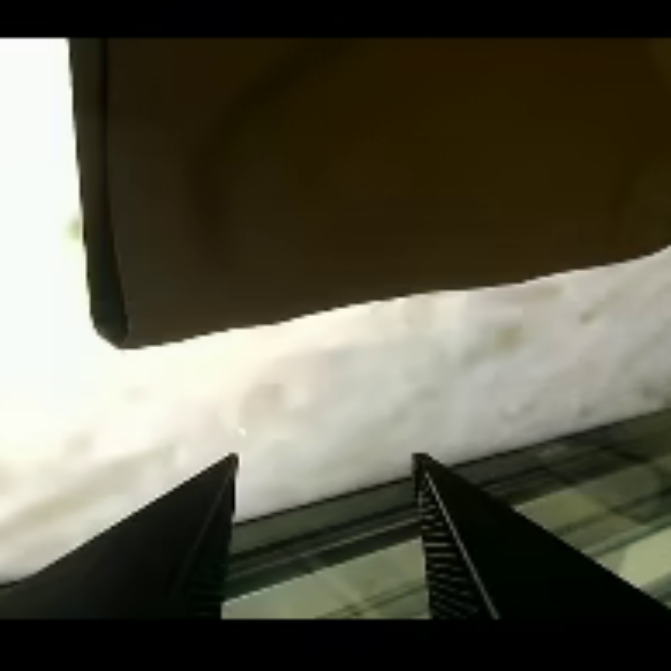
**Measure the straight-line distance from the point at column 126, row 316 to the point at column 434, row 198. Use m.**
around 0.130 m

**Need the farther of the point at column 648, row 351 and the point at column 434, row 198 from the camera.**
the point at column 648, row 351

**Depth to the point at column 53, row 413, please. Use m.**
around 0.280 m

